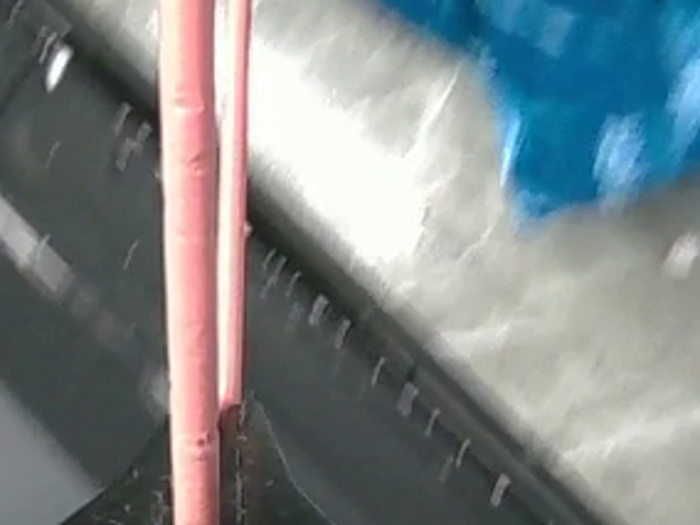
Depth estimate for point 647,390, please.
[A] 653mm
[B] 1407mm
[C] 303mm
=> C
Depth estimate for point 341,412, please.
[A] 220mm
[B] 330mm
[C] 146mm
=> B
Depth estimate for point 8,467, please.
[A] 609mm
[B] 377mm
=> B
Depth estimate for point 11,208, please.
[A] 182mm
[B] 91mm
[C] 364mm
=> C
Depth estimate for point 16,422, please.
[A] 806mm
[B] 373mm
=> B
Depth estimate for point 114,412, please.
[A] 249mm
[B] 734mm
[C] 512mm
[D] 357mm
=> D
